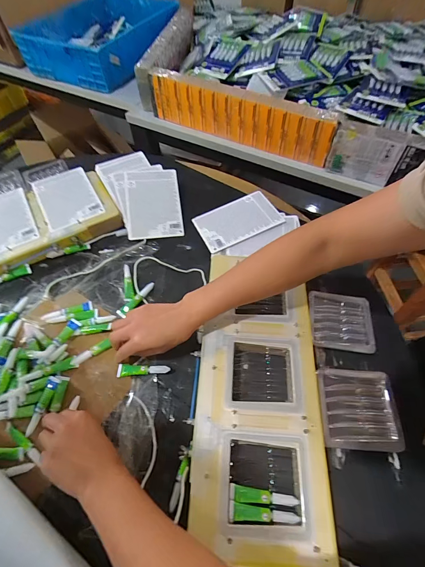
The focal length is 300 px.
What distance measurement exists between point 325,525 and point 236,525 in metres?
0.10

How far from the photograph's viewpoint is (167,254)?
604 mm

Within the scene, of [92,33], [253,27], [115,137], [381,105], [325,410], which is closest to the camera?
[325,410]

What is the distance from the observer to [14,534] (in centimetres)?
30.6

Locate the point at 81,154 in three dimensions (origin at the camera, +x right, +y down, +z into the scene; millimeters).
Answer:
(-678, -667, 1530)

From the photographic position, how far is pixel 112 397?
44.8 centimetres

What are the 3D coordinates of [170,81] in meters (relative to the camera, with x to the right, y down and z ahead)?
(-0.109, -0.526, 0.773)

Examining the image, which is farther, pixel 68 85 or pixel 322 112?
pixel 68 85

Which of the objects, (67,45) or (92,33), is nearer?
(67,45)

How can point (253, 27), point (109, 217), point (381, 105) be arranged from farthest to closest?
1. point (253, 27)
2. point (381, 105)
3. point (109, 217)

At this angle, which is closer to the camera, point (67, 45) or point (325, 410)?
point (325, 410)

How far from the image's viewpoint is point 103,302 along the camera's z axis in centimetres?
54.5

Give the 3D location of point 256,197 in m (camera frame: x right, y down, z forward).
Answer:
(0.097, -0.192, 0.661)

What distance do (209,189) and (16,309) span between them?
0.47 m

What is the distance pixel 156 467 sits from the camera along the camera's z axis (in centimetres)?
40.0

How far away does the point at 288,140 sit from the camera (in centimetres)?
72.2

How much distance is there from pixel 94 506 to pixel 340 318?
0.44m

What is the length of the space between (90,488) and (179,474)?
12.1 centimetres

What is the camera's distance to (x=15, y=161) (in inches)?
82.65

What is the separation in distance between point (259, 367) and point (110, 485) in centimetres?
24.2

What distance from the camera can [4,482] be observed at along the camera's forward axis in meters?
0.35

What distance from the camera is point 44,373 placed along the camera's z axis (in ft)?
1.49

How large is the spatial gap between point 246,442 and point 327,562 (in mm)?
142
